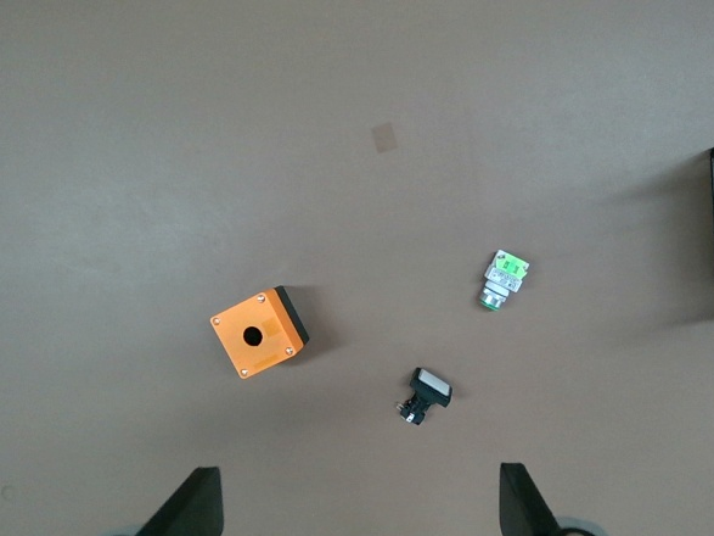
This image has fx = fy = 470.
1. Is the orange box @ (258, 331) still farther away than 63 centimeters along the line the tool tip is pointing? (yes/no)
No.
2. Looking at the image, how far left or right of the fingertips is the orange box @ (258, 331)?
Left: 5.5 inches.
